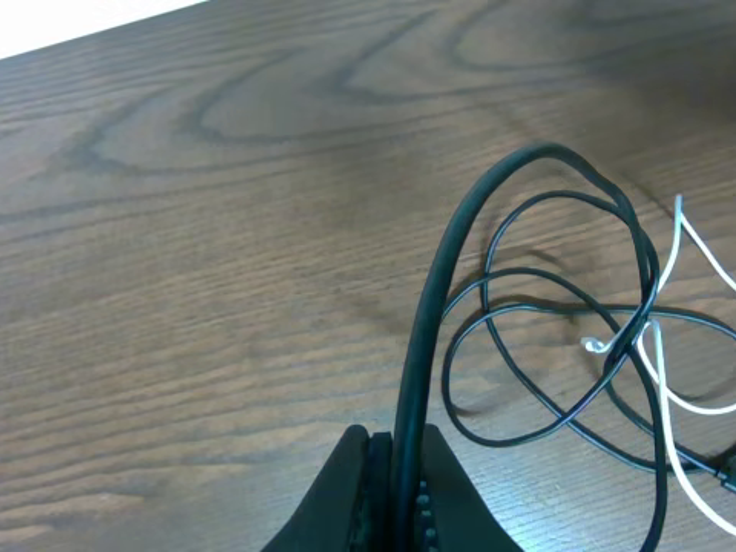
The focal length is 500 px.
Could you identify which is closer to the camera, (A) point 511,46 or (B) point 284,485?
(B) point 284,485

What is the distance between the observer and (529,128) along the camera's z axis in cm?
36.6

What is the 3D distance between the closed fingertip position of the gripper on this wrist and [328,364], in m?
0.25

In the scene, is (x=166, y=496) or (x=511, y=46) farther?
(x=511, y=46)

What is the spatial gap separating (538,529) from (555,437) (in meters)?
0.06

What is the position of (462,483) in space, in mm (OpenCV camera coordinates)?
(13, 29, 69)

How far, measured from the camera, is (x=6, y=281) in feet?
1.21

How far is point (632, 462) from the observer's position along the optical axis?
0.32m

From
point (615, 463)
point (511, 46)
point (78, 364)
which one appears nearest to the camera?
point (615, 463)

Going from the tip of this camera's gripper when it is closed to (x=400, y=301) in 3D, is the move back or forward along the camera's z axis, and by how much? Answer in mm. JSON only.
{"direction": "forward", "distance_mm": 253}

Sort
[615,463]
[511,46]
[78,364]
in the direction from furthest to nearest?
[511,46], [78,364], [615,463]

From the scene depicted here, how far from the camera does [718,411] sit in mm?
322

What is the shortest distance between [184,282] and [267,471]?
0.14 m

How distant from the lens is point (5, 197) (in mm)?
381

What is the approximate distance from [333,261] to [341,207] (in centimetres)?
4.0

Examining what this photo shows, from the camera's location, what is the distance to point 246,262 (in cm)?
36.0

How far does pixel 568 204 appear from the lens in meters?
0.35

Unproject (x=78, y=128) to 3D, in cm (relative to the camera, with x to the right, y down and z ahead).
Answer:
(-21.9, -11.3, 38.7)

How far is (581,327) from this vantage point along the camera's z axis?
338mm

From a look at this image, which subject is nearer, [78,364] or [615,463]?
[615,463]

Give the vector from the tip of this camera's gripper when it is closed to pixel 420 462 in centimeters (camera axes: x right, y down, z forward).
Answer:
(0.5, -0.4, -1.6)

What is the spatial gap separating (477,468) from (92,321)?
285 millimetres

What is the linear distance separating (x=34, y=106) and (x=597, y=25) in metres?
0.44

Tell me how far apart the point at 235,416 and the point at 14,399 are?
15.4cm

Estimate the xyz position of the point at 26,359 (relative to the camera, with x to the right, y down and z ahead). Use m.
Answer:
(-0.238, 0.058, 0.357)

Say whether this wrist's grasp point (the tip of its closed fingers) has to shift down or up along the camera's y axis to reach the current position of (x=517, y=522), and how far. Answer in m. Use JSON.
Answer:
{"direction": "down", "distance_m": 0.126}

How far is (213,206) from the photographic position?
369mm
